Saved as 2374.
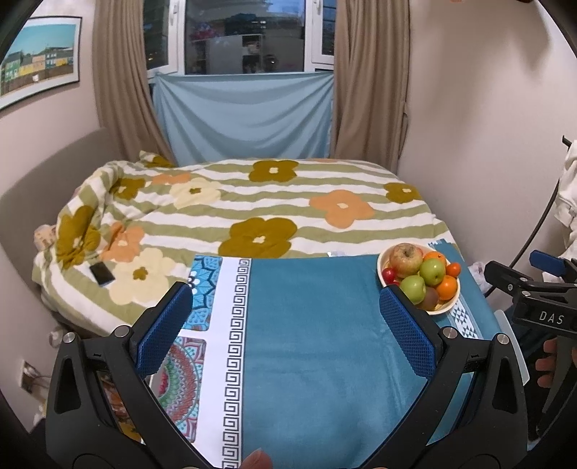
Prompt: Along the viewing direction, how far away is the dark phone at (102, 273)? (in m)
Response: Approximately 0.596 m.

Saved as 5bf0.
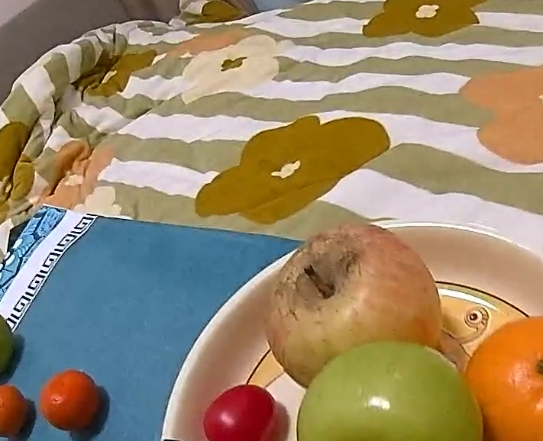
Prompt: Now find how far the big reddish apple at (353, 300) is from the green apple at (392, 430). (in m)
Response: Approximately 0.058 m.

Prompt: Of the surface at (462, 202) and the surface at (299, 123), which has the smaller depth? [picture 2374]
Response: The surface at (462, 202).

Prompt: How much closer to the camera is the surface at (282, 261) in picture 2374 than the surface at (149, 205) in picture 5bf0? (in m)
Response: 0.325 m.

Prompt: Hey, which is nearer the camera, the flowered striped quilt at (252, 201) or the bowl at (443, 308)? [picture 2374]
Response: The bowl.

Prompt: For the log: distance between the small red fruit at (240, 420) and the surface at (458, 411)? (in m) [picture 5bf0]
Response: Approximately 0.106 m.

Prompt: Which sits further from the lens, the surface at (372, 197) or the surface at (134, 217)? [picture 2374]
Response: The surface at (372, 197).

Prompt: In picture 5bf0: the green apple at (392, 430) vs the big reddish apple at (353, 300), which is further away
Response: The big reddish apple.

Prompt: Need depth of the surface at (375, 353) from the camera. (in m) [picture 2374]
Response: Approximately 0.291 m.

